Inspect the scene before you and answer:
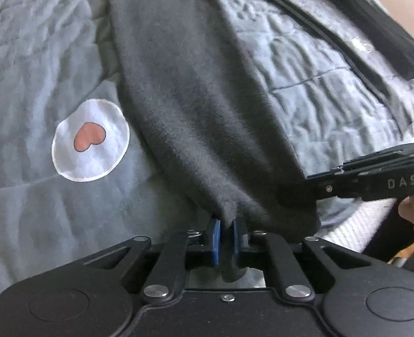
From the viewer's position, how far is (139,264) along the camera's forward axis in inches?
3.20

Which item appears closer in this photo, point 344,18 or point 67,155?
point 67,155

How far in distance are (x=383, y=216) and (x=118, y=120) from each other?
354 millimetres

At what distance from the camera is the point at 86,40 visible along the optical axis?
8.27 inches

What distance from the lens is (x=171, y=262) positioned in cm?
8.1

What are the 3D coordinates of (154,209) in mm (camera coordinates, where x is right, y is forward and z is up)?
(-36, 162, -28)

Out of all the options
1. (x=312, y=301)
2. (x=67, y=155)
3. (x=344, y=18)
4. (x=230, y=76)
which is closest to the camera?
(x=312, y=301)

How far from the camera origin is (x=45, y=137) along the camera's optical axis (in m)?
0.156

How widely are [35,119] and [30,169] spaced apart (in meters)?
0.044

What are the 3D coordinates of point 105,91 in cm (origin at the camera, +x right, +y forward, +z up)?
(-8.8, 18.9, 6.4)

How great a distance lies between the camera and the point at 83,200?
147mm

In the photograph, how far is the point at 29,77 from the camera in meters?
0.171

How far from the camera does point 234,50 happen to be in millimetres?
248

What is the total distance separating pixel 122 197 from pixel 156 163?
3.6cm

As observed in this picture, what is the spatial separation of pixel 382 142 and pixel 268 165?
10.12 inches

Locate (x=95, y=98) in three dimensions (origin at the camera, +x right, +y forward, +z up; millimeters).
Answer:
(-94, 183, 58)

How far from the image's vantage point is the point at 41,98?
16.7 cm

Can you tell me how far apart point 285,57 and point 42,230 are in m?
0.351

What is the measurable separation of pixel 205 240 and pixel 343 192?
10.6 centimetres

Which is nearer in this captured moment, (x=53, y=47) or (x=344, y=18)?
(x=53, y=47)

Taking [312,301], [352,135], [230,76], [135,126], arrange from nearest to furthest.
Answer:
[312,301]
[135,126]
[230,76]
[352,135]

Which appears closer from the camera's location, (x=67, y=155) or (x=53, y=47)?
(x=67, y=155)

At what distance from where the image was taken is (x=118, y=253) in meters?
0.087
